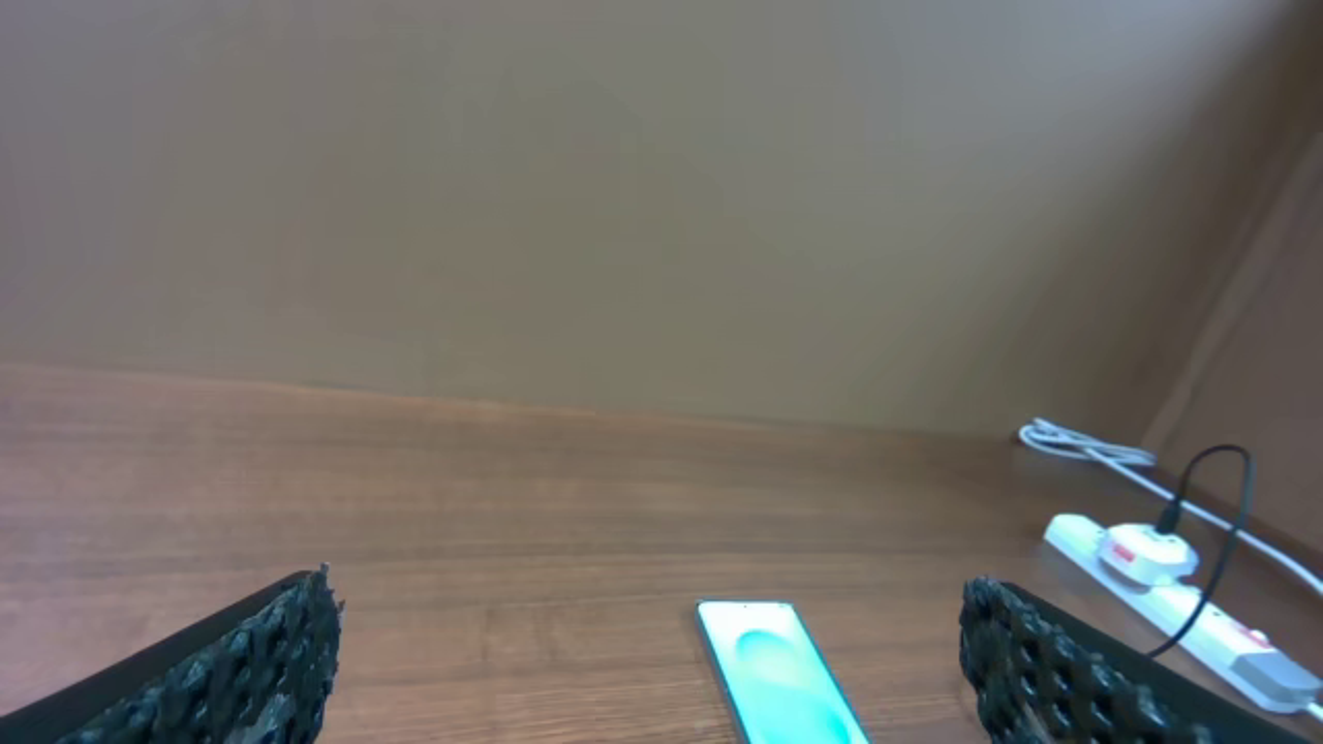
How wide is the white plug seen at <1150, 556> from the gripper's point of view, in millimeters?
Around 45 millimeters across.
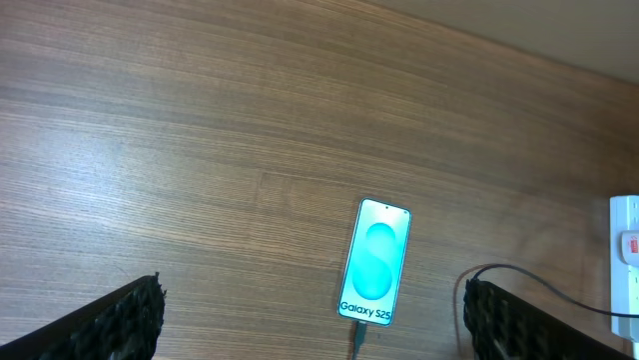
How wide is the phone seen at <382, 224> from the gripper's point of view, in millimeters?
Around 70 millimeters across.
